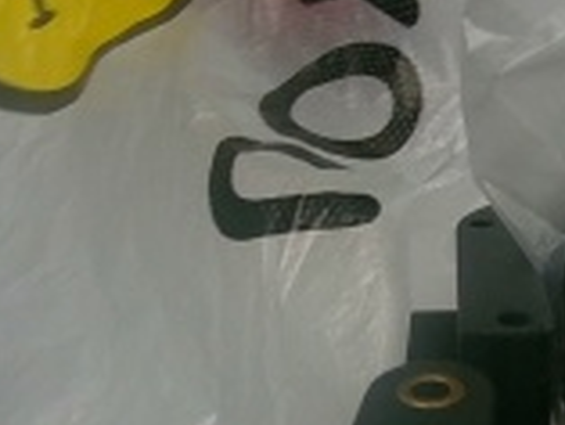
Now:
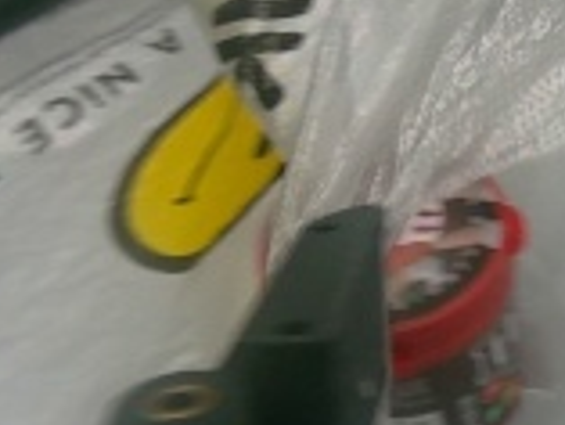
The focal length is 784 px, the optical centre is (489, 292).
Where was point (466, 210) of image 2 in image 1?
moved
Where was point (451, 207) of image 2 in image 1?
moved
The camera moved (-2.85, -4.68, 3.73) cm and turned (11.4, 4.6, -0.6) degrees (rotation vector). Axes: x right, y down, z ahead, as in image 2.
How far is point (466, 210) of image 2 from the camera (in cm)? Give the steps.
In image 1: it moved, so can't triangulate
Depth ≈ 19.5 cm
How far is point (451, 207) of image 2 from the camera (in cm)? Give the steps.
In image 1: it moved, so can't triangulate
Depth ≈ 19.6 cm
